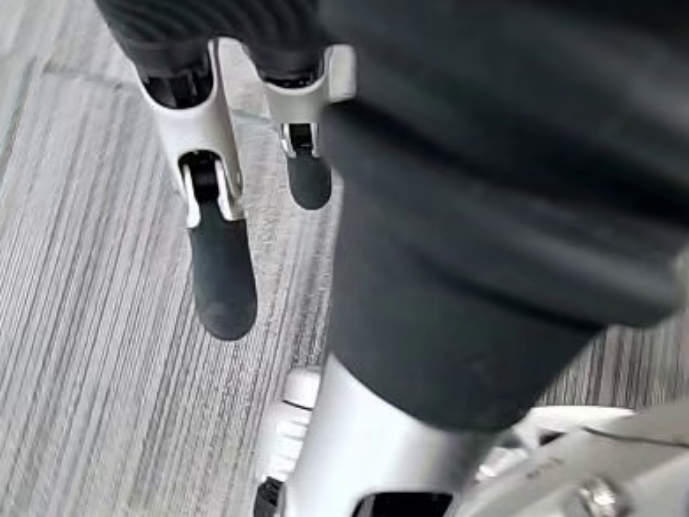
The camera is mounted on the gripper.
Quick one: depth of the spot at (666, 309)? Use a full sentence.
The z-distance from the camera to the spot at (666, 309) is 6.0 cm.
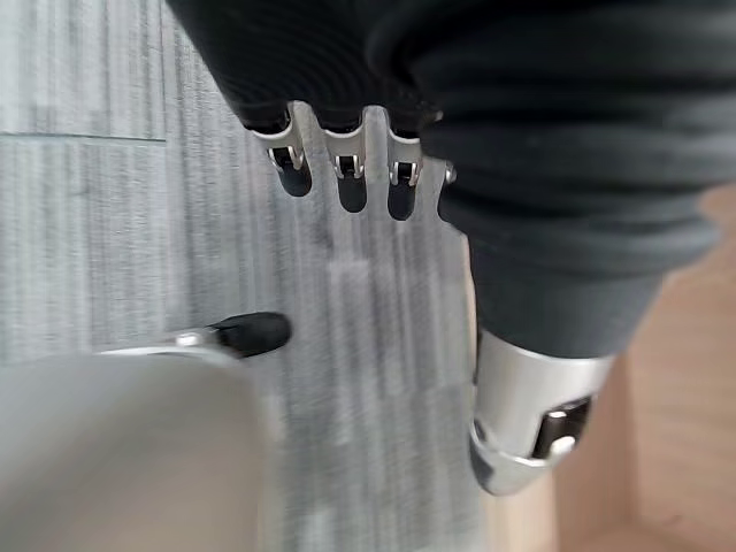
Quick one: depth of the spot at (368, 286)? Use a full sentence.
The z-distance from the camera to the spot at (368, 286) is 63.7 cm.
